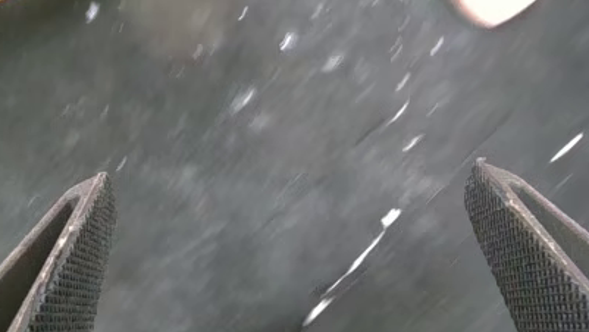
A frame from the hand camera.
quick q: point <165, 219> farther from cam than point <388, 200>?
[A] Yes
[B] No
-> B
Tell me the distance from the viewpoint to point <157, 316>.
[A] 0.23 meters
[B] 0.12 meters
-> A
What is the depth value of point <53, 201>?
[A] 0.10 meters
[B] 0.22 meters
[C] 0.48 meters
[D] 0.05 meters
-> B
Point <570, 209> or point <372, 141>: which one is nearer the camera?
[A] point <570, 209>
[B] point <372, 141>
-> B
